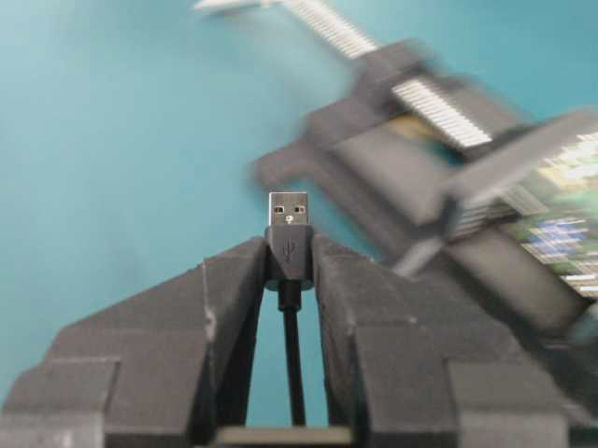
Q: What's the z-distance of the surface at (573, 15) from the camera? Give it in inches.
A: 19.1 inches.
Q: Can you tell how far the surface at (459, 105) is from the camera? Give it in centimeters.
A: 33.0 centimeters.
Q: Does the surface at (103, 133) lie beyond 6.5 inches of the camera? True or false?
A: True.
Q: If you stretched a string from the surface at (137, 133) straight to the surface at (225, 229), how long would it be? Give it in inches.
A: 3.4 inches.
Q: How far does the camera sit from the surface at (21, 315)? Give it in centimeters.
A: 24.8 centimeters.
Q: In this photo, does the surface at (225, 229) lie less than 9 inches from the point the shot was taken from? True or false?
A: False.
